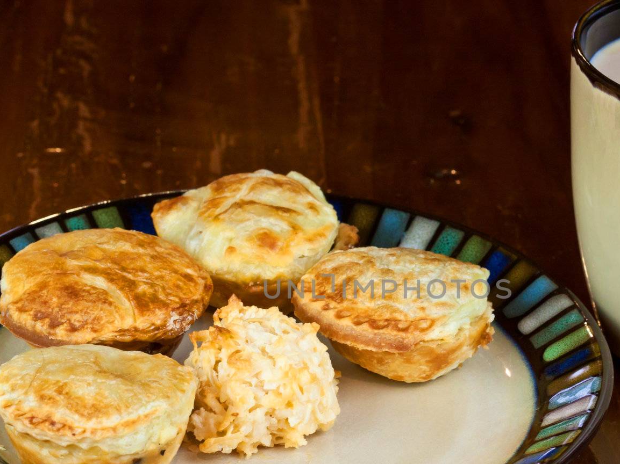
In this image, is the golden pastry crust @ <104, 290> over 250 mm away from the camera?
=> Yep.
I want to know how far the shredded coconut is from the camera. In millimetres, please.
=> Around 524 mm.
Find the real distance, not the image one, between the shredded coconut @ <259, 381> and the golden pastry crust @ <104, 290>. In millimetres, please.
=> Around 64 mm.
